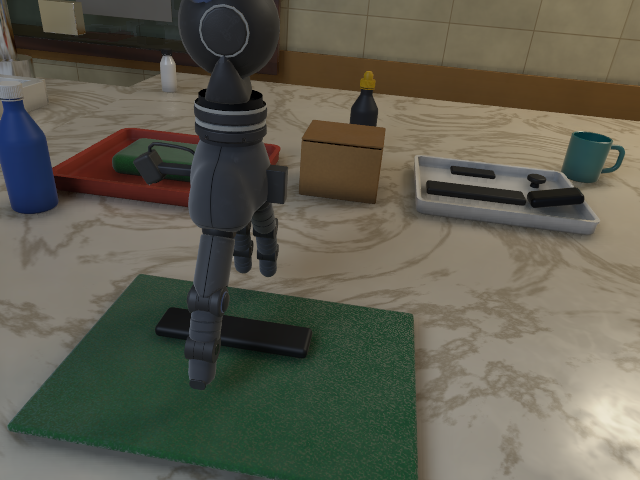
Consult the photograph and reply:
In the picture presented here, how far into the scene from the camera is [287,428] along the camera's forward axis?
42.8 centimetres

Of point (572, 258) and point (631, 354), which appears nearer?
point (631, 354)

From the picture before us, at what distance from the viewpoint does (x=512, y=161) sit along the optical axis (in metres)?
1.154

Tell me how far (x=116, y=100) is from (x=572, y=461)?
1.339 metres

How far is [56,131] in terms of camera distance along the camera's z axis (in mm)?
1108

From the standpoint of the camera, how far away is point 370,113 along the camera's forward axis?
1.067 m

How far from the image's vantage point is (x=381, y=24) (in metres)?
1.740

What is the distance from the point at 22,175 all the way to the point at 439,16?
1.446 m

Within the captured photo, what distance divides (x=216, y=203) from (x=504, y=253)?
1.709 feet

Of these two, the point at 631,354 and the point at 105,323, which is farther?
the point at 631,354

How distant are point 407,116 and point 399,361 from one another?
106.0 cm

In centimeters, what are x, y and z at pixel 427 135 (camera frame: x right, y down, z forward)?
(27.7, -26.9, 128.8)

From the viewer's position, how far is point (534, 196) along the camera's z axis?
0.902 meters

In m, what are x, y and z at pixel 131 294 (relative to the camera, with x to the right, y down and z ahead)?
(-0.218, 0.063, 0.578)

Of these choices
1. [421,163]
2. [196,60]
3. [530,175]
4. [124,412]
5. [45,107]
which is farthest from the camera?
[45,107]

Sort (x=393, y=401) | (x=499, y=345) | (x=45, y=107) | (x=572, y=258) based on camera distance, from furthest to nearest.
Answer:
(x=45, y=107)
(x=572, y=258)
(x=499, y=345)
(x=393, y=401)

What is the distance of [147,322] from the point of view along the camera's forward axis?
1.761 feet

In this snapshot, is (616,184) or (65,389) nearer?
(65,389)

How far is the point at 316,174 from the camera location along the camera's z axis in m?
0.878

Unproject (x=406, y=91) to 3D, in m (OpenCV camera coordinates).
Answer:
(0.314, -0.540, 1.818)

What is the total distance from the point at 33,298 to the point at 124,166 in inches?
14.38

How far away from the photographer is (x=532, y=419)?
480 millimetres

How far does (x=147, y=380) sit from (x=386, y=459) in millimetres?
227
